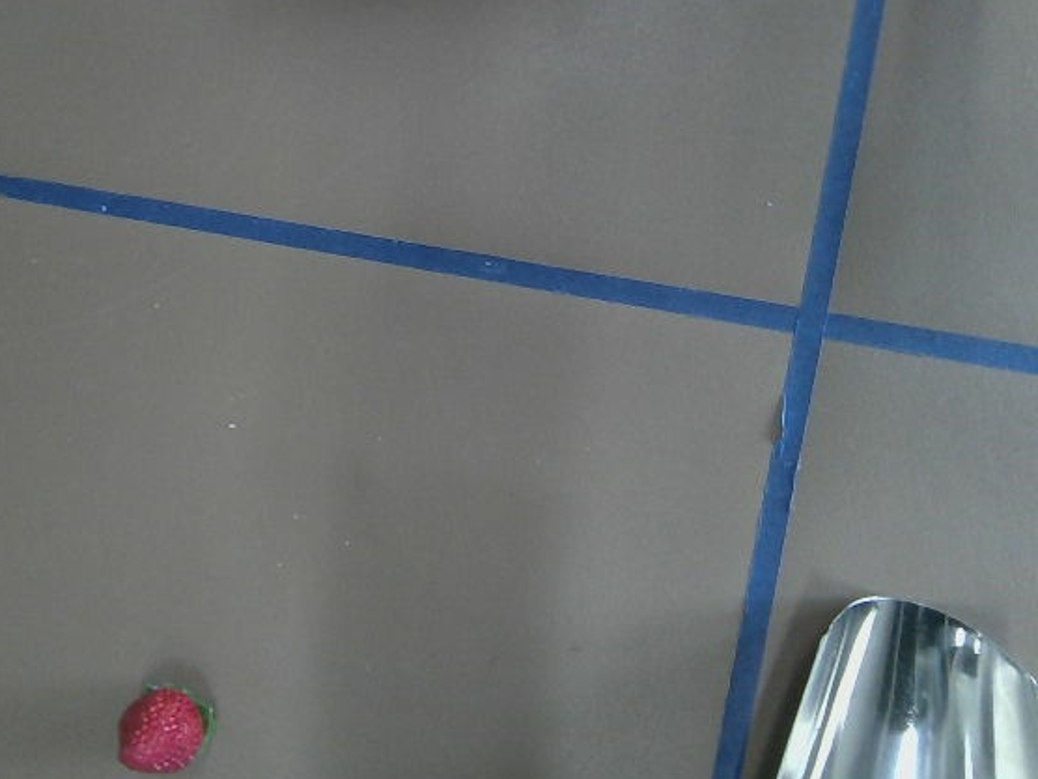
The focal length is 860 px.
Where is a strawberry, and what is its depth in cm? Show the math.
Pixel: (165, 727)
Opposite edges: (120, 727), (209, 732)
Size in the image = sqrt((209 - 120)**2 + (732 - 727)**2) = 89 px
Real size ~ 3.4 cm
Distance from the camera = focal length * real size / size in the image = 860 * 3.4 / 89 = 32.9 cm
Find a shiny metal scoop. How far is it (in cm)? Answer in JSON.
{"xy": [915, 703], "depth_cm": 30.7}
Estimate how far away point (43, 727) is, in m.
0.359
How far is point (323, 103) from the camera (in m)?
0.352
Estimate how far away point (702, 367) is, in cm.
32.8
